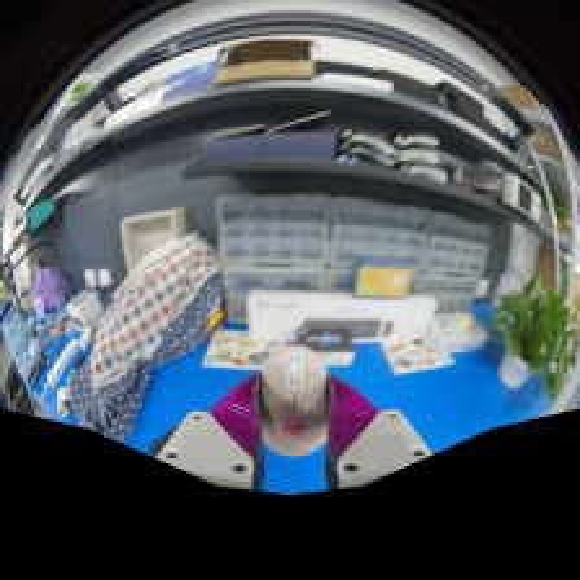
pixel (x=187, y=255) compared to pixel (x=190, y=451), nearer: Pixel (x=190, y=451)
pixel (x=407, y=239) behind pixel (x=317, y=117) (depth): 17.3 centimetres
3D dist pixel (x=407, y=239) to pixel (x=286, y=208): 33.9 centimetres
